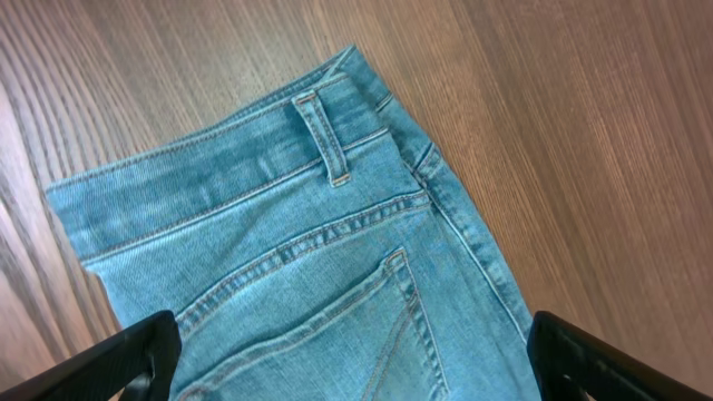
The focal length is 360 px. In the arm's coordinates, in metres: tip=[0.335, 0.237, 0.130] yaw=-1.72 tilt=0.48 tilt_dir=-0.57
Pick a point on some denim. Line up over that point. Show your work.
Denim: pixel (287, 227)
Where the gripper would land: (311, 253)
Offset right in the picture ≈ -0.013 m
Offset up in the picture ≈ 0.015 m
Picture right, in the arm's axes = (cos(yaw), sin(yaw)) = (cos(-1.72), sin(-1.72)) = (-0.149, -0.989)
Picture up, in the arm's axes = (-sin(yaw), cos(yaw)) = (0.989, -0.149)
Move = offset right × picture right + offset up × picture up = -0.013 × (-0.149, -0.989) + 0.015 × (0.989, -0.149) = (0.017, 0.011) m
Goal = tip + move = (0.335, 0.237) + (0.017, 0.011) = (0.352, 0.248) m
Distance to move = √(0.017² + 0.011²) = 0.02025 m
Lined up to begin with (within 0.02 m)? 0.02025 ≥ 0.02, so no
